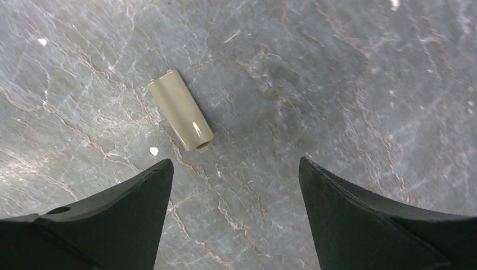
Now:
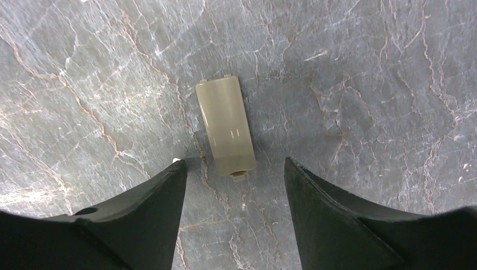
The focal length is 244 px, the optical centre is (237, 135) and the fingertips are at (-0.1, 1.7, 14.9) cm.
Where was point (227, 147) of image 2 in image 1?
[186, 127]
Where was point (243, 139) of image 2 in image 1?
[197, 118]
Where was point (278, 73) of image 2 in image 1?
[208, 58]
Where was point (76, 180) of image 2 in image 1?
[81, 186]
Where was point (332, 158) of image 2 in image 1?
[277, 114]
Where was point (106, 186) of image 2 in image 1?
[104, 184]
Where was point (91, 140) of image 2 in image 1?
[82, 150]
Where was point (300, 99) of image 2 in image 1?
[232, 74]
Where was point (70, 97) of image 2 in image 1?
[56, 120]
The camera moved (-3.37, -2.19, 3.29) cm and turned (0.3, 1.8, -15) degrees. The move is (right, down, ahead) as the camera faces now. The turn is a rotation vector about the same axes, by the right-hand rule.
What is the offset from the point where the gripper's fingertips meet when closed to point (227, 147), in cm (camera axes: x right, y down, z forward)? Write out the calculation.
Match in image 1: (186, 127)
Lens distortion: small
With the camera's turn undone = (186, 127) rotated by (-0.3, -1.8, 15) degrees = (182, 114)
Parallax in x = 182 - 227 = -45 px
Pixels from centre = 182 - 237 = -55 px
Depth = (focal length * move right - pixels from centre * move ahead) / parallax = (244 * (-3.37) - (-55) * 3.29) / (-45) = (-822.28 - (-180.95)) / (-45) = -641.33 / (-45) = 14.3 cm
Right of the camera = (x - centre x) * depth / focal length = (227 - 237) * 14.3 / 244 = -0.6 cm
Down from the camera = (y - centre y) * depth / focal length = (147 - 135) * 14.3 / 244 = 0.7 cm
From the fingertips = (right, down, depth) - fingertips = (-0.6, 0.7, 14.3) - (-0.1, 1.7, 14.9) = (-0.5, -1.0, -0.6) cm
Between the fingers? maybe
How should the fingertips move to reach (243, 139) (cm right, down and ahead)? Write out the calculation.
Match in image 1: (197, 118)
Lens distortion: small
With the camera's turn undone = (197, 118) rotated by (-0.3, -1.8, 15) degrees = (195, 108)
Parallax in x = 195 - 243 = -48 px
Pixels from centre = 195 - 237 = -42 px
Depth = (focal length * move right - pixels from centre * move ahead) / parallax = (244 * (-3.37) - (-42) * 3.29) / (-48) = (-822.28 - (-138.18)) / (-48) = -684.1 / (-48) = 14.3 cm
Right of the camera = (x - centre x) * depth / focal length = (243 - 237) * 14.3 / 244 = 0.4 cm
Down from the camera = (y - centre y) * depth / focal length = (139 - 135) * 14.3 / 244 = 0.2 cm
From the fingertips = (right, down, depth) - fingertips = (0.4, 0.2, 14.3) - (-0.1, 1.7, 14.9) = (0.5, -1.5, -0.6) cm
Between the fingers? maybe
